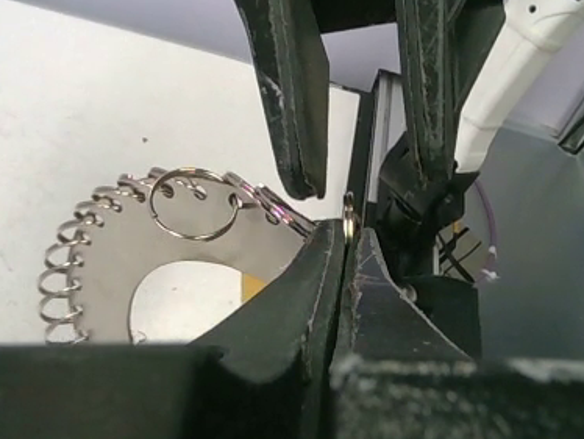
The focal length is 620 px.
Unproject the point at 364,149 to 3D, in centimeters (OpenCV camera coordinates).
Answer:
(9.4, -9.0, 78.0)

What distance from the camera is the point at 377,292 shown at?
0.099m

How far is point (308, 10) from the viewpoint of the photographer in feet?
0.531

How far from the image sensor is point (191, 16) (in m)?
0.868

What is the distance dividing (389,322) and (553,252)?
705 mm

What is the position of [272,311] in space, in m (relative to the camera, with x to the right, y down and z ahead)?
(-0.003, 0.013, 0.093)

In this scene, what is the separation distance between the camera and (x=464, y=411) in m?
0.032

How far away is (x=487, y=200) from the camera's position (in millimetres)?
754

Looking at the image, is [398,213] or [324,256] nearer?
[324,256]

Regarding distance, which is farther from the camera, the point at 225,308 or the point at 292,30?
the point at 225,308

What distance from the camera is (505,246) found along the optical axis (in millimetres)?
714

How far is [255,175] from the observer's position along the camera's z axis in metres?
0.711

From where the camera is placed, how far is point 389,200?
64.8 cm

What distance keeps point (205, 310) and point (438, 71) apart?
480 millimetres

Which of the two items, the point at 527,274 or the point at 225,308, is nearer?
the point at 225,308

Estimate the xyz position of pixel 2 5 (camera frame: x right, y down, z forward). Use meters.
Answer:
(-0.374, -0.279, 0.822)

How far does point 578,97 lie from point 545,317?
1.150ft

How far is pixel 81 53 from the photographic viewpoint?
0.790m

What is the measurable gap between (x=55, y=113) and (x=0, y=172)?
0.101m

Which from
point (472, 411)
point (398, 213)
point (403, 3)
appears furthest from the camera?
point (398, 213)

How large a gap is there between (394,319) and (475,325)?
58.1 centimetres

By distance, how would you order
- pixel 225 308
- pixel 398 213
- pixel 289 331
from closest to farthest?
pixel 289 331 < pixel 225 308 < pixel 398 213

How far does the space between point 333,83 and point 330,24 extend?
0.718 m
